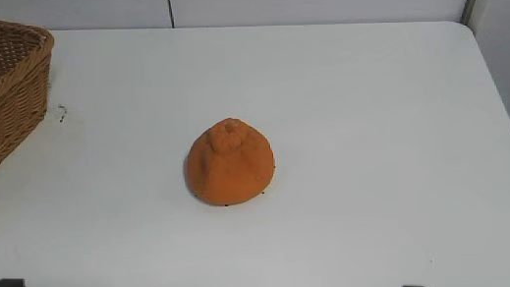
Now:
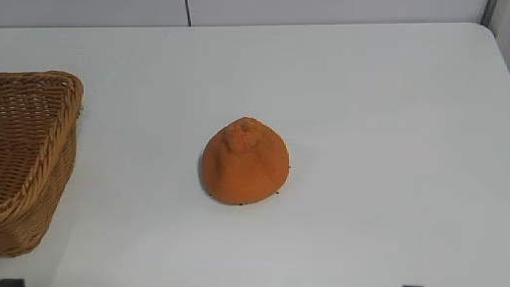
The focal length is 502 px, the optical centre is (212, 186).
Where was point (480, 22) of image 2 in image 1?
[459, 20]
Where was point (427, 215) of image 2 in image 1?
[412, 213]
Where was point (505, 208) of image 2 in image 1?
[488, 205]
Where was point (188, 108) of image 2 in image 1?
[172, 109]
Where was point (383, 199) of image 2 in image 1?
[368, 197]
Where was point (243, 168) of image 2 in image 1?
[228, 169]
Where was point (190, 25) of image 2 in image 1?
[173, 26]
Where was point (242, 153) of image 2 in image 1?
[227, 154]
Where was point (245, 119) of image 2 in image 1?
[229, 120]
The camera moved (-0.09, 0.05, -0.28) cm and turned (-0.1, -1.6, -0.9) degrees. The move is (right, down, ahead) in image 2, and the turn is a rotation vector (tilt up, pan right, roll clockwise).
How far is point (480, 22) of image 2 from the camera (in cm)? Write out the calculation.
Same point in image 1: (459, 20)
Lens distortion: small
Corrected for the turn = (459, 20) rotated by (0.1, 1.6, 0.9) degrees = (479, 21)
Shift in x = 479 - 480 = -1 px, too small to triangulate
Depth ≈ 65.3 cm
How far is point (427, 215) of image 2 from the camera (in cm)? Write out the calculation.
Same point in image 1: (412, 213)
Lens distortion: small
Corrected for the turn = (412, 213) rotated by (0.1, 1.6, 0.9) degrees = (428, 216)
Shift in x = 428 - 427 = 1 px, too small to triangulate
Depth ≈ 44.2 cm
